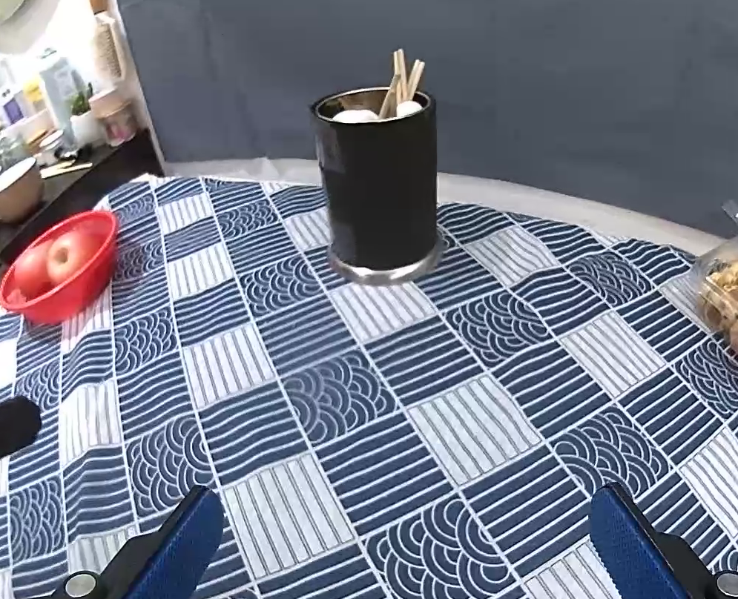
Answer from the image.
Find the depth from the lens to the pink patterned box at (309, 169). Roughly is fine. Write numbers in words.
no pink patterned box in view
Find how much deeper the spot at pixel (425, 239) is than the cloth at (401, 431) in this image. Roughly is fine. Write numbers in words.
twelve centimetres
